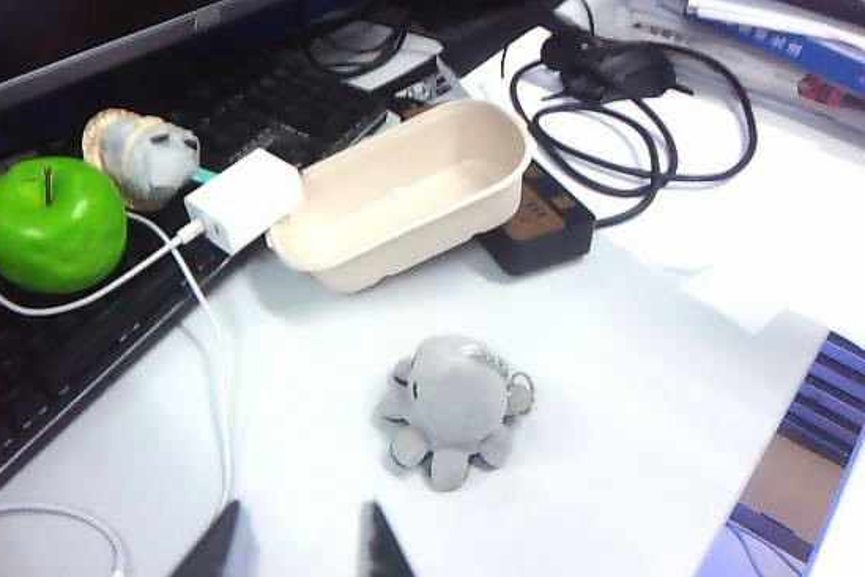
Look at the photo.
What would you say the width of the octopus is in inches? -> 3.2
I want to know how far the octopus is from the camera. Measure in inches. -> 15.1
